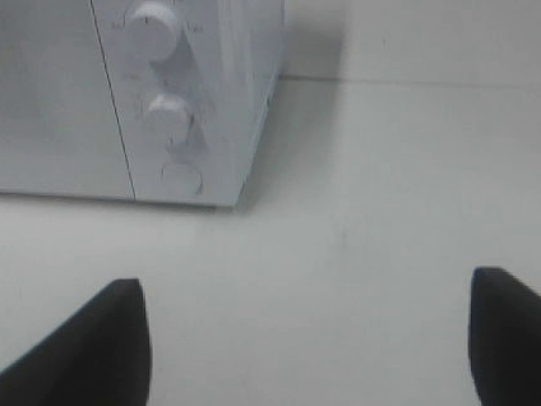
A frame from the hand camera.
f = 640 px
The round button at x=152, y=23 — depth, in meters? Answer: The camera depth at the round button at x=152, y=23 is 0.440 meters.
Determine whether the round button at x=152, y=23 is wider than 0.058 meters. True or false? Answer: false
